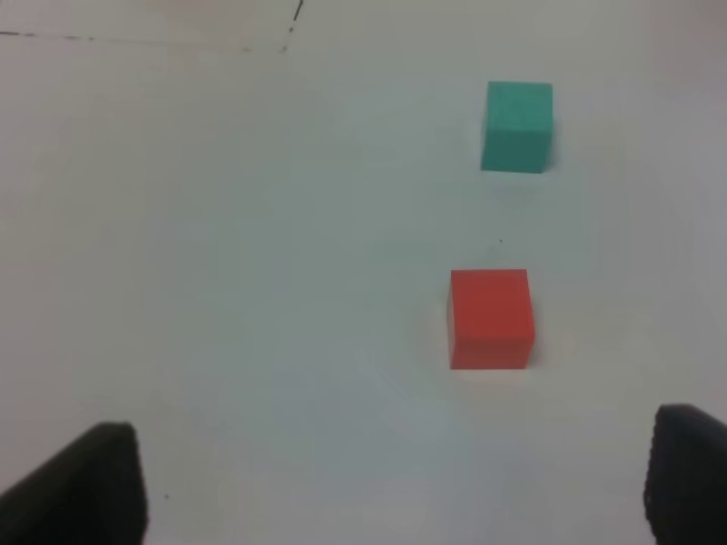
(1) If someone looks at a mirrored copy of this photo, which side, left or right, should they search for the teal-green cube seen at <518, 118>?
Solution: left
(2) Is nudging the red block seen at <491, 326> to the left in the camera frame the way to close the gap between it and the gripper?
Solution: yes
